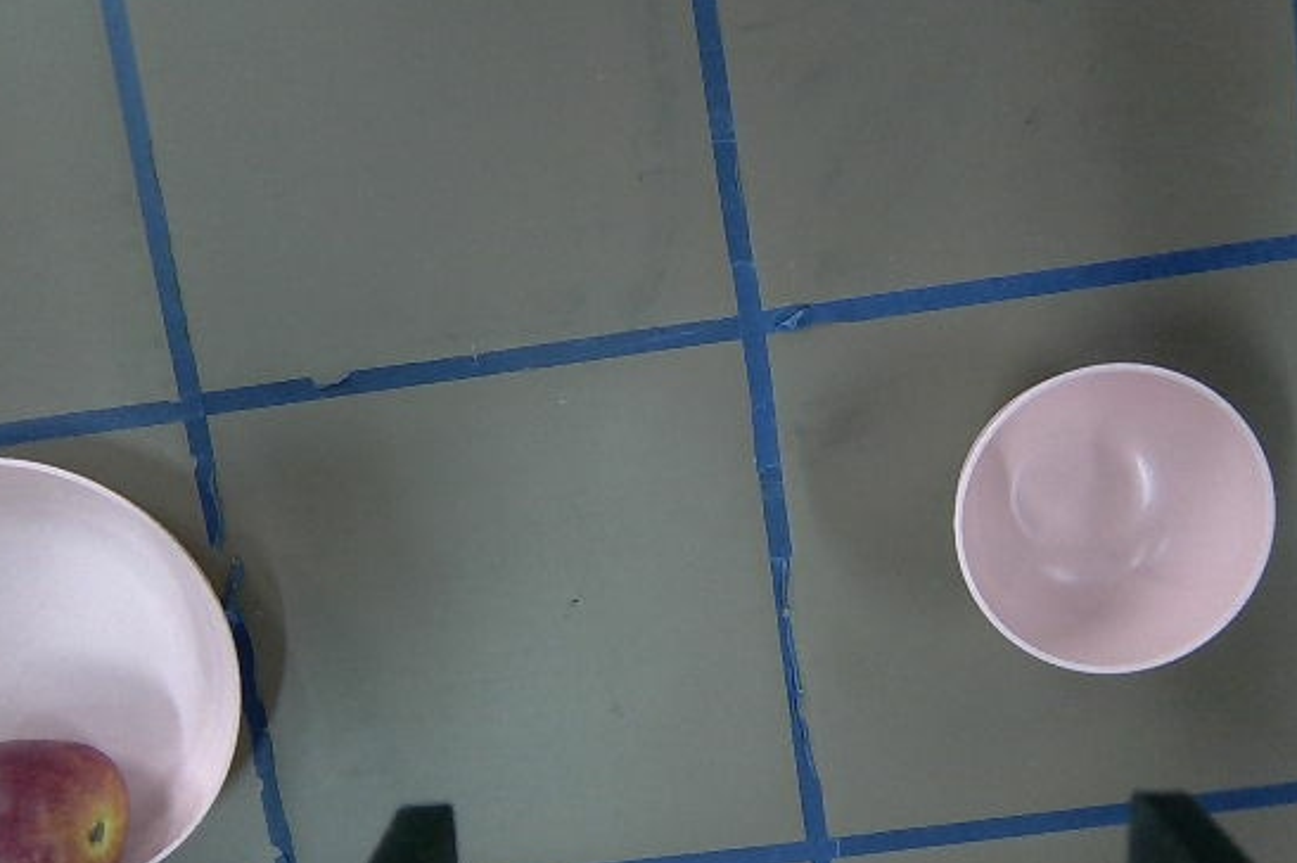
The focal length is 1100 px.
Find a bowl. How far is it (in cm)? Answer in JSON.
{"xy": [1113, 520], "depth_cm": 45.8}
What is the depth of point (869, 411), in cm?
46.0
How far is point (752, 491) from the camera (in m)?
0.47
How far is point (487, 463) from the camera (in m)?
0.47
